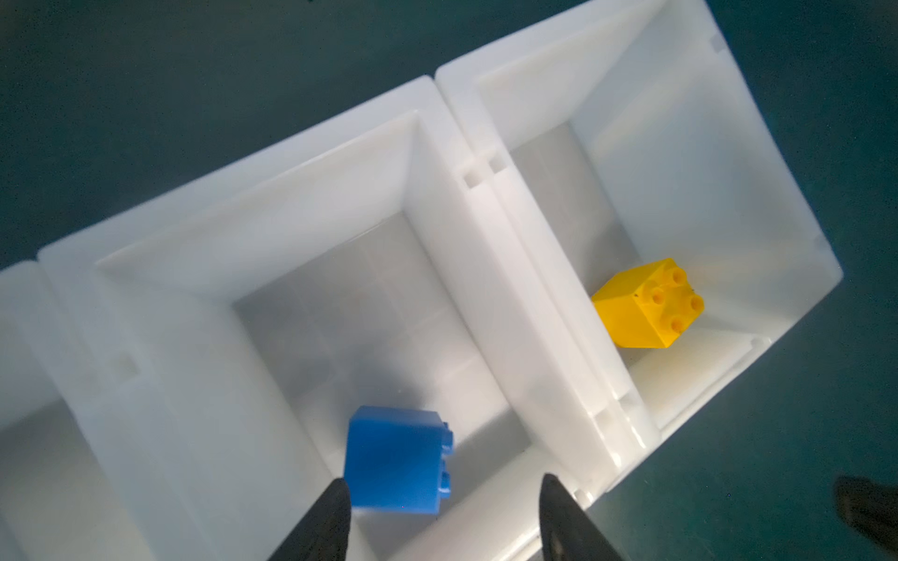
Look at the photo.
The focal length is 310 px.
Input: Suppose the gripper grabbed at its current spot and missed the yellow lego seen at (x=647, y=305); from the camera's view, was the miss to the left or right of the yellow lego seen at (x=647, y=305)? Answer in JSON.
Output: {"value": "left"}
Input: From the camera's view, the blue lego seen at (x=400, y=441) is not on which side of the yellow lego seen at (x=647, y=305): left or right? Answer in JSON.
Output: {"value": "right"}
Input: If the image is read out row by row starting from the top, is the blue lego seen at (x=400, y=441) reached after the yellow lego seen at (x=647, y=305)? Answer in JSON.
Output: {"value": "yes"}
